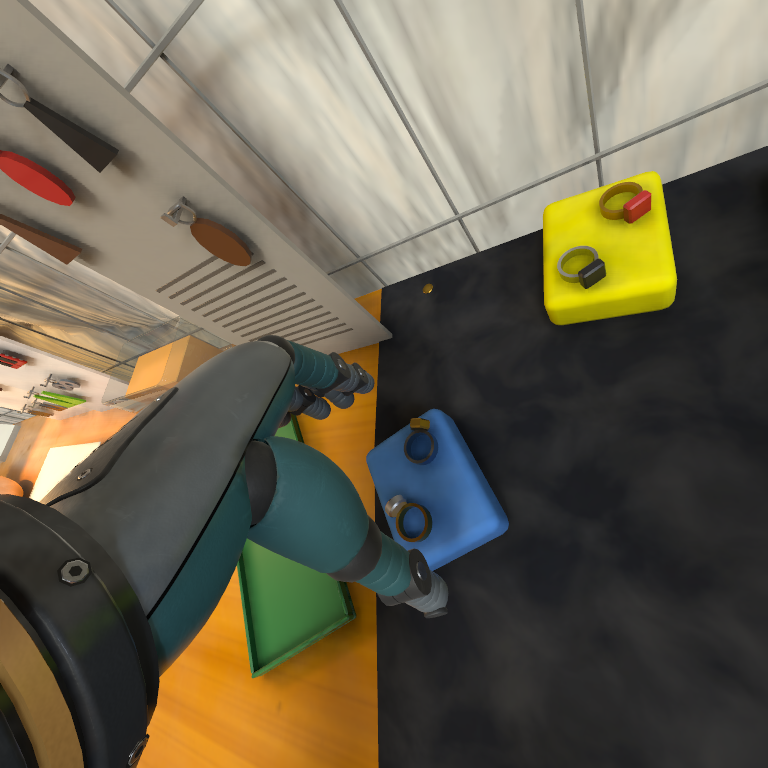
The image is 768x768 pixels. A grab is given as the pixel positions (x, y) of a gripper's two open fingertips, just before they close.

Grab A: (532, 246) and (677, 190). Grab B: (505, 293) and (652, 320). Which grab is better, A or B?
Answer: A

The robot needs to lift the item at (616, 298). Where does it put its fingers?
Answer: [[531, 273], [692, 235]]

